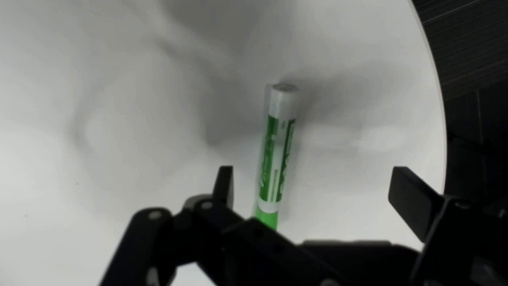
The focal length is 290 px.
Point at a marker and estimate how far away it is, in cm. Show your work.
Position in the image: (278, 154)
Edges: (261, 154), (288, 157)
Apparent size = √((288 - 261)² + (157 - 154)²) = 27 px
Actual size ≈ 1.8 cm
Distance = focal length · actual size / apparent size = 290 · 1.8 / 27 = 19.3 cm
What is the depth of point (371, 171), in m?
0.22
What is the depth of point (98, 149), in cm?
19.9
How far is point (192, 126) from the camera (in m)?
0.19
